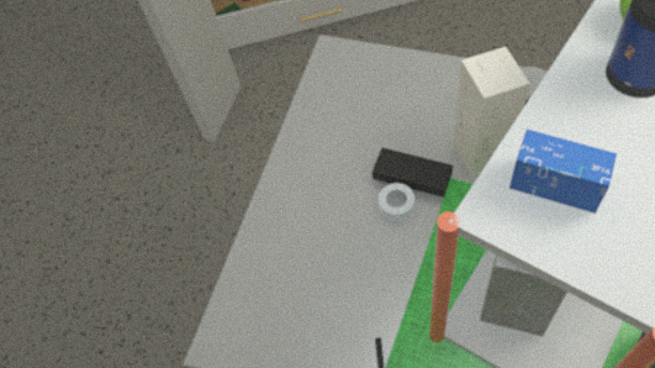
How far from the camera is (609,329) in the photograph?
775mm

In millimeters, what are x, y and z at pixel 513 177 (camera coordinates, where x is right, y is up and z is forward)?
(172, 6, 550)

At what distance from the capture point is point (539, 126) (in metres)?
0.603

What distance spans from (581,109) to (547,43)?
5.828 ft

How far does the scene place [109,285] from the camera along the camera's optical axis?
1900 millimetres

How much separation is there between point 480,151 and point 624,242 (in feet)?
1.268

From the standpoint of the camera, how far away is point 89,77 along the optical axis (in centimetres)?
238.2

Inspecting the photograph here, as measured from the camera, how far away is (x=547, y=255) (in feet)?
1.726

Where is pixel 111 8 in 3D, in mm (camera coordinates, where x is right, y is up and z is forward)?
(-837, 690, 2579)

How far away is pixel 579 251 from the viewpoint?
1.720ft

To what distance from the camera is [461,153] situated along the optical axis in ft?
3.155

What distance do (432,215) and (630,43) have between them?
0.419 m

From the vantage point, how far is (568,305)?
80.0cm

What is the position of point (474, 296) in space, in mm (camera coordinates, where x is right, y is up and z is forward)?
(203, -156, 825)

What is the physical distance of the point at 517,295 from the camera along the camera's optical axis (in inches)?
27.72
